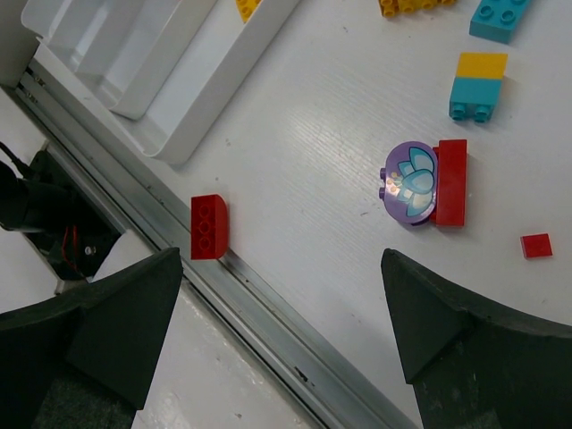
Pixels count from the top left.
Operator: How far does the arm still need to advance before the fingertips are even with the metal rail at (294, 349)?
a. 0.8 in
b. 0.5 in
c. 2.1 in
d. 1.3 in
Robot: d
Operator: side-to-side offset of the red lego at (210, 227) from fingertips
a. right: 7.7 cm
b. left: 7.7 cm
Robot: b
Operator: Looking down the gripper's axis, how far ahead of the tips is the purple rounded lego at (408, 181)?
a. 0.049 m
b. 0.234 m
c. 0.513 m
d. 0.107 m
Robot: d
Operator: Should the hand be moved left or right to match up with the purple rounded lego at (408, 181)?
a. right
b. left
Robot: a
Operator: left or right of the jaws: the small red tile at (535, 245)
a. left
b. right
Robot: b
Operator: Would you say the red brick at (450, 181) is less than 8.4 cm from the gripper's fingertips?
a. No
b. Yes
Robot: a
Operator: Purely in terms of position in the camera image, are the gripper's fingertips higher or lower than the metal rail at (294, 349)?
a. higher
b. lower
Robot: a
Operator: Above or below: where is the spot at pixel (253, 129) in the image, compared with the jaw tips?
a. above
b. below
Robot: a
